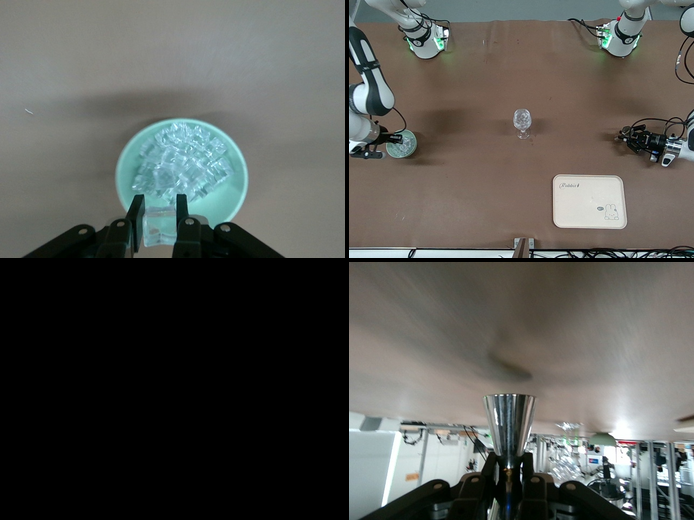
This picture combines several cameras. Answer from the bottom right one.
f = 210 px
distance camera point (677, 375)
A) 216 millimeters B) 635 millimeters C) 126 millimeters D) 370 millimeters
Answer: C
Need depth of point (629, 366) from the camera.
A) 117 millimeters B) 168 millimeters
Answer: A
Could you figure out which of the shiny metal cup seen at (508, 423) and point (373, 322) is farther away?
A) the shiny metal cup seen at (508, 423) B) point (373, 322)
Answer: A
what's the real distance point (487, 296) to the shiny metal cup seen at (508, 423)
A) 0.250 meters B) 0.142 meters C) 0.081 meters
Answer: C
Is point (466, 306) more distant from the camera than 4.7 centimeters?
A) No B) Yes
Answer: B
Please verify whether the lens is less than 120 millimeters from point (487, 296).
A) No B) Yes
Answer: B
